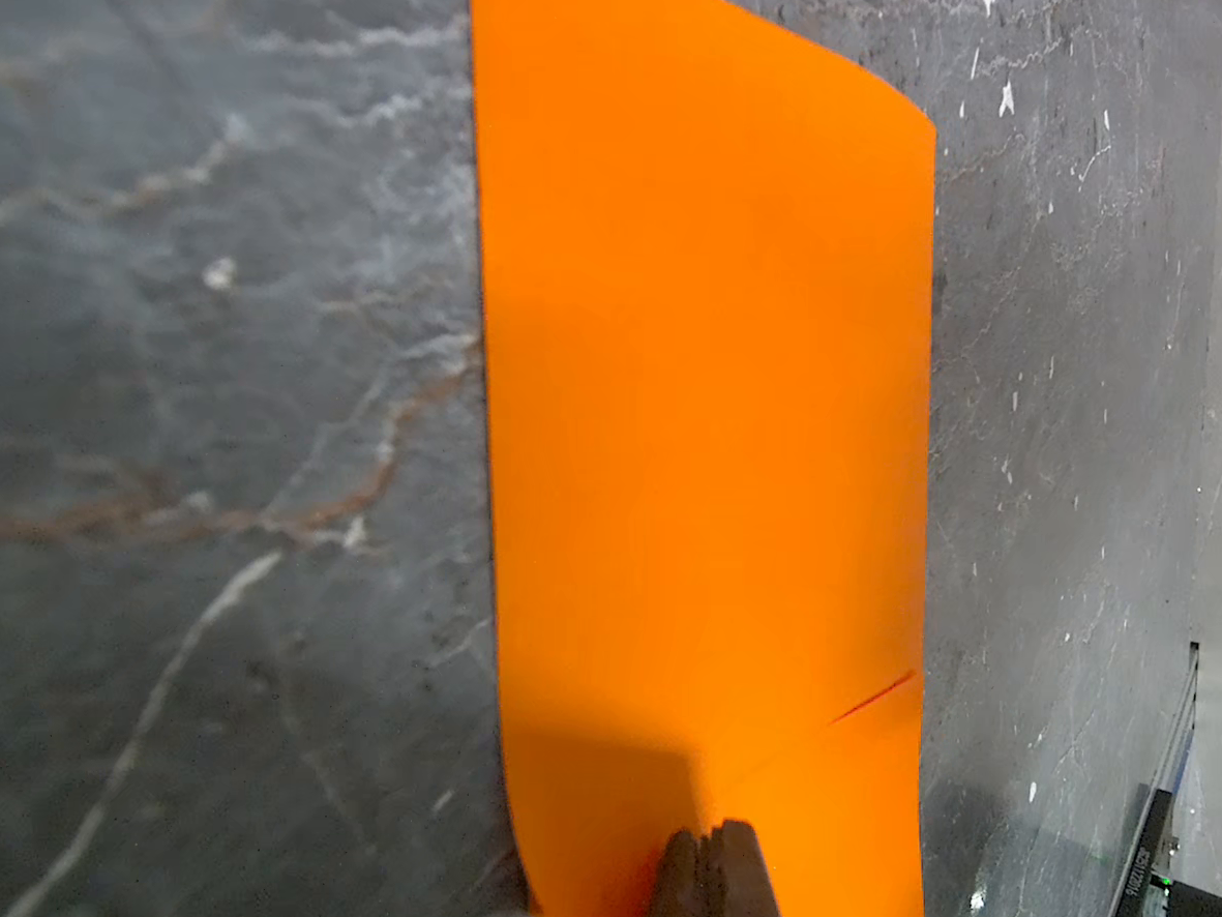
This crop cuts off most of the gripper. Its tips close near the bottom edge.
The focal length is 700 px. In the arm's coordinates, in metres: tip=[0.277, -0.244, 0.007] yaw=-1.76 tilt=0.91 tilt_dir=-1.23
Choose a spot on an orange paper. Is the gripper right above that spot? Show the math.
Orange paper: at (706, 171)
Where the gripper would land: (678, 866)
Error right in the image: about 0.002 m
Error up in the image: about 0.088 m
Image right, in the arm's axes = (cos(yaw), sin(yaw)) = (cos(-1.76), sin(-1.76)) = (-0.188, -0.982)
Image up, in the arm's axes = (-sin(yaw), cos(yaw)) = (0.982, -0.188)
Move = error right * image right + error up * image up = 0.002 * (-0.188, -0.982) + 0.088 * (0.982, -0.188) = (0.086, -0.019) m
Target = tip + move = (0.277, -0.244) + (0.086, -0.019) = (0.363, -0.263) m
Distance to move = sqrt(0.086^2 + (-0.019)^2) = 0.088 m
Lined up (within 0.02 m)? 0.088 >= 0.02, so no
